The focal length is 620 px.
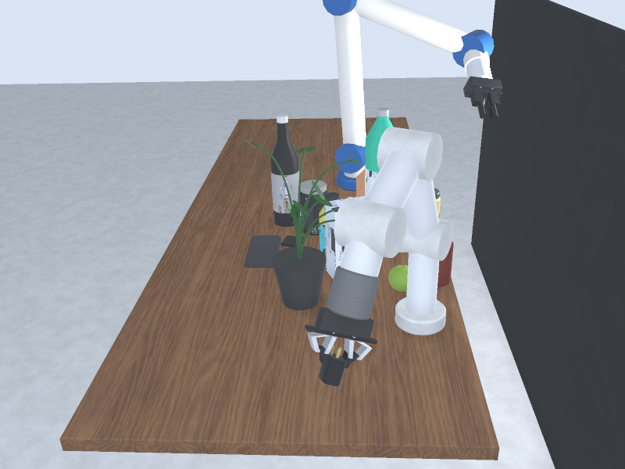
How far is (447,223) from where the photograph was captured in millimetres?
1147

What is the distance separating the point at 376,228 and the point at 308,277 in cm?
40.7

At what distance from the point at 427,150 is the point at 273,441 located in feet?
1.723

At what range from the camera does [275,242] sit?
62.60 inches

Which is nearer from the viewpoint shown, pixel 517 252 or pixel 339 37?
pixel 339 37

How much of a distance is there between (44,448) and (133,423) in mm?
958

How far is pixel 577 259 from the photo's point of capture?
1516 millimetres

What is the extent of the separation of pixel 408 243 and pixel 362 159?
28.72 inches

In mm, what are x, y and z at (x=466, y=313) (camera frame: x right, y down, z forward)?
(590, 300, 2360)

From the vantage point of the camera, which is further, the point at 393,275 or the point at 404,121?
the point at 404,121

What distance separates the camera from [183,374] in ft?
3.754

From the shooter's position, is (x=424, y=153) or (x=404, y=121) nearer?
(x=424, y=153)

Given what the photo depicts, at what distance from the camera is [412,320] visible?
48.03 inches

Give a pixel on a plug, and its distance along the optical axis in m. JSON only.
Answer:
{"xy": [333, 368], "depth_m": 0.930}

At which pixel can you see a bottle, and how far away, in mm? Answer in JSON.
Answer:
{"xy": [290, 173], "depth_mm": 1623}

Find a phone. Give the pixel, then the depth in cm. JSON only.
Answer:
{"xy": [262, 251], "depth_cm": 155.0}

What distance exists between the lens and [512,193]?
83.94 inches

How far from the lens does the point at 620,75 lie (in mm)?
1275

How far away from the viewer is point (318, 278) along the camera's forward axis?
4.248ft

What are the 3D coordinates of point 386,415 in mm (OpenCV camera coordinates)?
(124, 303, 1036)
